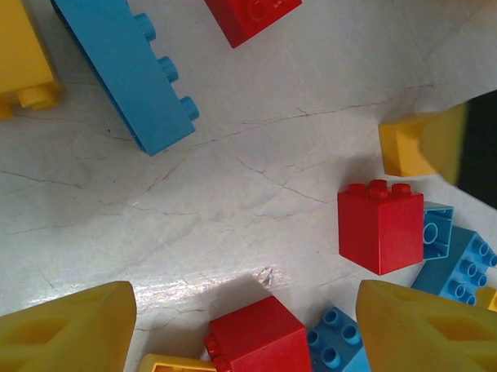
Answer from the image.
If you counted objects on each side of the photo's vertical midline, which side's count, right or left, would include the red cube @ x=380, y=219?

right

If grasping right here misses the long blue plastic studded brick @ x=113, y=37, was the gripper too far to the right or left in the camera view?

right

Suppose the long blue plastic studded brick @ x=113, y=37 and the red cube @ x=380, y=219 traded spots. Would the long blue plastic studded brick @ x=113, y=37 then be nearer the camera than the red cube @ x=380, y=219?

no

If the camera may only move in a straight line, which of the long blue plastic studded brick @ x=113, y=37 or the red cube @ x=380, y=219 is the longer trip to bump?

the red cube

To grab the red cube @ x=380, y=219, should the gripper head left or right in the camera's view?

right

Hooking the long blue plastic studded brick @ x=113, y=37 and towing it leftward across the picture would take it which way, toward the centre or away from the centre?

away from the centre

